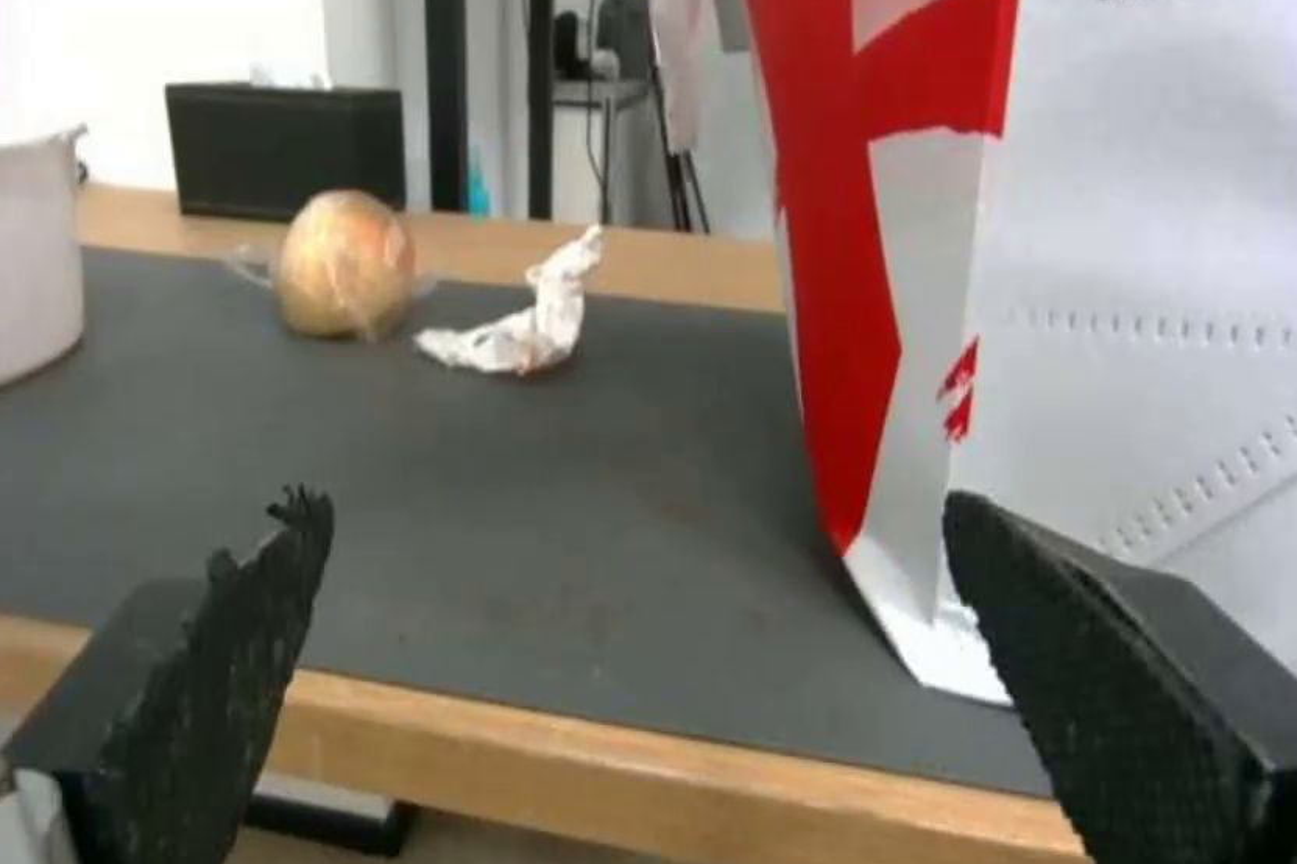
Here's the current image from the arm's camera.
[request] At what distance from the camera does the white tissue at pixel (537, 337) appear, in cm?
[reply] 44.4
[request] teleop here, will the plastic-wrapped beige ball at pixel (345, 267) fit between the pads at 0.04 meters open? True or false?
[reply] False.
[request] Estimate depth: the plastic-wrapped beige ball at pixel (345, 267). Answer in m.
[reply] 0.464
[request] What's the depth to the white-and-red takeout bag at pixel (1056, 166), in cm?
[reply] 19.4
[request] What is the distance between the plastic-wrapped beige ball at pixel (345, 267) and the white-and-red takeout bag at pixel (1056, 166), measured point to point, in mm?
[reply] 386
